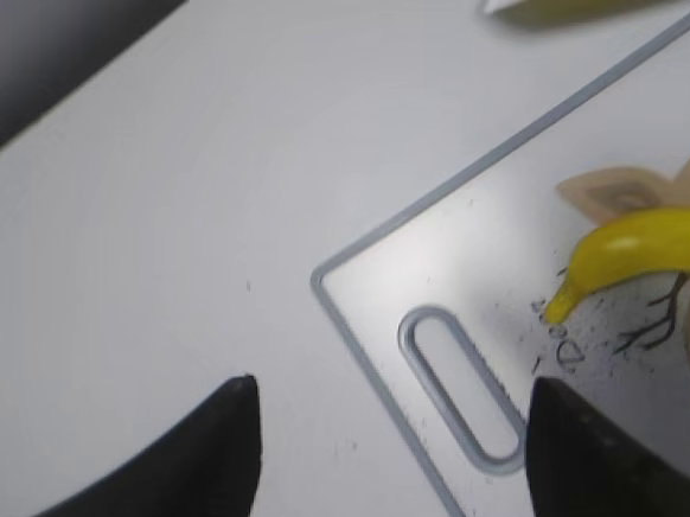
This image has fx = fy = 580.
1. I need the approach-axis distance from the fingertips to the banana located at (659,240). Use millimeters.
182 mm along the approach axis.
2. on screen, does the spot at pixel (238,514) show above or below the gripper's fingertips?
The spot at pixel (238,514) appears below the gripper's fingertips in the image.
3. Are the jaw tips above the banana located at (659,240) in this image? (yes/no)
No.
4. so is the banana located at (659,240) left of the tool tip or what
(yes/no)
No
